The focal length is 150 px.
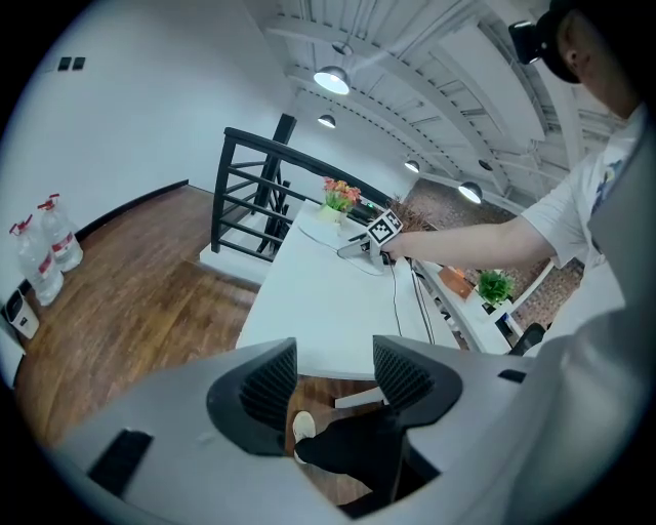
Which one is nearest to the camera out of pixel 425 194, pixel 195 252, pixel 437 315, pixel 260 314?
pixel 260 314

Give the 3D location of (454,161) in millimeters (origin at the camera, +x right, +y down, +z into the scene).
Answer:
(3971, -3199, 3680)

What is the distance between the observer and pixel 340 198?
60.2 centimetres

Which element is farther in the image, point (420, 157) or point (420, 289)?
point (420, 157)

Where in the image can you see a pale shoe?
(302, 426)

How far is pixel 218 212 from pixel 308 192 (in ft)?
14.112

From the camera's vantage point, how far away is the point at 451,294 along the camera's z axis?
77.3 cm

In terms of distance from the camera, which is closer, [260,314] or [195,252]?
[260,314]

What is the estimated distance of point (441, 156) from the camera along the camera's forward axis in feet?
12.440

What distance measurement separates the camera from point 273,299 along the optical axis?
0.849 feet

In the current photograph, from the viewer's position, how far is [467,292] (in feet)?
2.610

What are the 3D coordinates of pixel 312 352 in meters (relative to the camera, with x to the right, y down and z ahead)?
(-0.029, 0.140, 0.215)

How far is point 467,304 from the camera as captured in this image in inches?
30.85

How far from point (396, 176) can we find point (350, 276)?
21.455 feet

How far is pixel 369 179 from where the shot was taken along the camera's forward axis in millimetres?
5387

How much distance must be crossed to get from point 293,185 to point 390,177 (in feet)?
12.122

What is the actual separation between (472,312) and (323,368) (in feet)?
3.261

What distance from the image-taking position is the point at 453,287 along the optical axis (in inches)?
32.40
